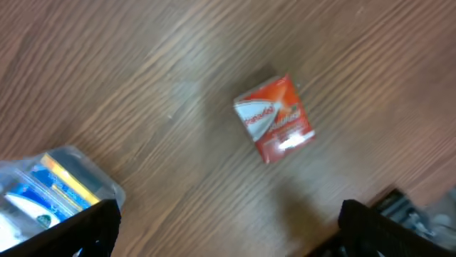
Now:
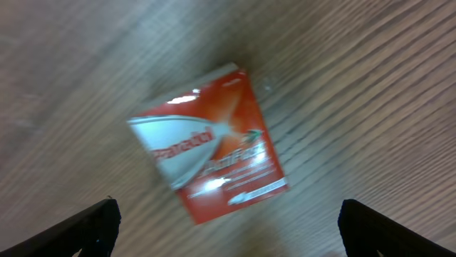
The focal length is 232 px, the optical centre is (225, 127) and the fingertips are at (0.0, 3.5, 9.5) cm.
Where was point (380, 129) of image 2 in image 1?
[366, 102]
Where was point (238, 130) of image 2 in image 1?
[286, 106]
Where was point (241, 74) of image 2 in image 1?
[284, 79]
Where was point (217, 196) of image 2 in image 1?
[277, 144]
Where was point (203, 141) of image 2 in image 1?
[269, 113]
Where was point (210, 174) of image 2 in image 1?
[273, 131]
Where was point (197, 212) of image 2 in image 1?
[267, 155]
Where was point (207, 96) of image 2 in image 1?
[269, 89]
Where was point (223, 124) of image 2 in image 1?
[278, 103]
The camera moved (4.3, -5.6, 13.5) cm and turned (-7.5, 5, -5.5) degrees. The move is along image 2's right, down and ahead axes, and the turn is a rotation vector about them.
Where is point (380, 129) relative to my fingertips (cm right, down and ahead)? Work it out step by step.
In image 1: (366, 102)
Lens distortion: small
Corrected for the turn = (366, 102) rotated by (7.5, -5, 5.5) degrees = (345, 85)
Disparity in y = 85 - 129 = -44 px
Pixels from centre = 85 - 127 = -42 px
Depth = (focal length * move down - pixels from centre * move ahead) / disparity = (232 * (-5.6) - (-42) * 13.5) / (-44) = (-1299.2 - (-567)) / (-44) = -732.2 / (-44) = 16.6 cm
Right of the camera = (x - centre x) * depth / focal length = (380 - 225) * 16.6 / 232 = 11.1 cm
Down from the camera = (y - centre y) * depth / focal length = (129 - 127) * 16.6 / 232 = 0.1 cm
Offset = (right, down, depth) - fingertips = (11.1, 0.1, 16.6) - (0.0, 3.5, 9.5) = (11.1, -3.4, 7.1) cm
Would closing now pinch that exact spot? no
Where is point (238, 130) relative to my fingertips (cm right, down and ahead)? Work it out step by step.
In image 1: (286, 106)
Lens distortion: small
Corrected for the turn = (286, 106) rotated by (7.5, -5, 5.5) degrees = (269, 81)
Disparity in y = 81 - 130 = -49 px
Pixels from centre = 81 - 127 = -46 px
Depth = (focal length * move down - pixels from centre * move ahead) / disparity = (232 * (-5.6) - (-46) * 13.5) / (-49) = (-1299.2 - (-621)) / (-49) = -678.2 / (-49) = 13.8 cm
Right of the camera = (x - centre x) * depth / focal length = (238 - 225) * 13.8 / 232 = 0.8 cm
Down from the camera = (y - centre y) * depth / focal length = (130 - 127) * 13.8 / 232 = 0.2 cm
Offset = (right, down, depth) - fingertips = (0.8, 0.2, 13.8) - (0.0, 3.5, 9.5) = (0.8, -3.3, 4.3) cm
Would closing now pinch that exact spot? no
